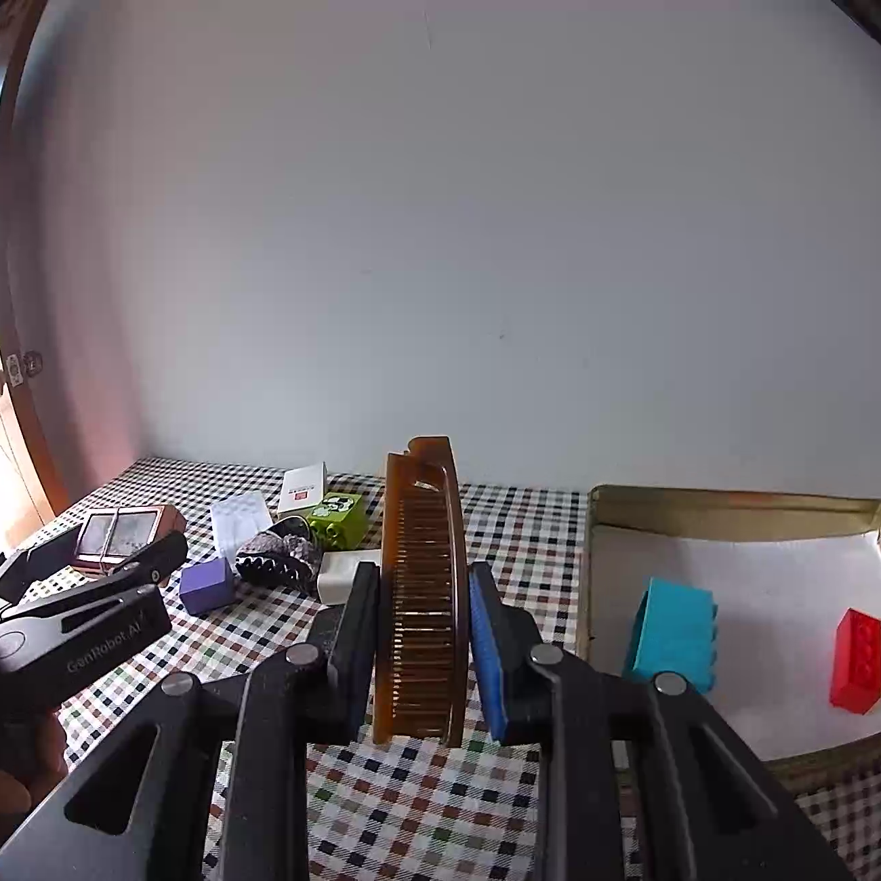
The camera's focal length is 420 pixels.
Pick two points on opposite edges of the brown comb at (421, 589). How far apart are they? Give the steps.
Actual size: about 2.4 cm
Opposite edges: (382, 588), (468, 592)
Size in the image = sqrt((468 - 382)^2 + (592 - 588)^2) = 86 px
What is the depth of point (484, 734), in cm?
17.0
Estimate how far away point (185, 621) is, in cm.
25.1
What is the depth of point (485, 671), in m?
0.081
